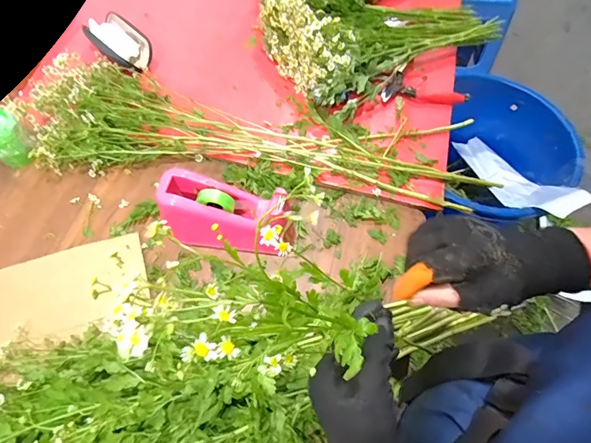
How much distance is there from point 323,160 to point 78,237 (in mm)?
423

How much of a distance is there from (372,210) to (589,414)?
0.488 meters

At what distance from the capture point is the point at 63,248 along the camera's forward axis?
61.4 centimetres

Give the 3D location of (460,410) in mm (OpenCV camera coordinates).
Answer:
(128, 146, 298)

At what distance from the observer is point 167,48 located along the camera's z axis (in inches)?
32.68

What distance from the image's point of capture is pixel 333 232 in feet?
2.090

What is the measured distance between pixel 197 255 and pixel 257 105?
0.339 m

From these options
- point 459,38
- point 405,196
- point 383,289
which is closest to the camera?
point 383,289

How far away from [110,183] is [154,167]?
7.9 cm

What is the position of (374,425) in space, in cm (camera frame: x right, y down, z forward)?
(6.1, 15.7, 29.7)

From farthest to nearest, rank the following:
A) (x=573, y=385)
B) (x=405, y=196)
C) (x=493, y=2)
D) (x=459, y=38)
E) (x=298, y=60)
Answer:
(x=493, y=2), (x=459, y=38), (x=298, y=60), (x=405, y=196), (x=573, y=385)

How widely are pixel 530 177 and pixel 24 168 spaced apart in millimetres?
1354

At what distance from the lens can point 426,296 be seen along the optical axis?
1.092ft

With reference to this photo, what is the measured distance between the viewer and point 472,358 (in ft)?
1.056

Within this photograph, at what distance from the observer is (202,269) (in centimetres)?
60.5

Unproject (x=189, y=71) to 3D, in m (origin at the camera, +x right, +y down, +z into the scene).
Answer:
(-0.225, -0.317, 0.814)

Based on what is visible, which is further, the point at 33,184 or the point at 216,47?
the point at 216,47

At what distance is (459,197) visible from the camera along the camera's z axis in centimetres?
95.5

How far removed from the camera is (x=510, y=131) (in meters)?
1.291

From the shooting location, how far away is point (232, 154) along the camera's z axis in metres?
0.687

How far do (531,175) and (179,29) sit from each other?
112.2 cm

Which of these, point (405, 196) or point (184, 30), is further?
point (184, 30)

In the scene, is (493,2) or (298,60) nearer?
(298,60)
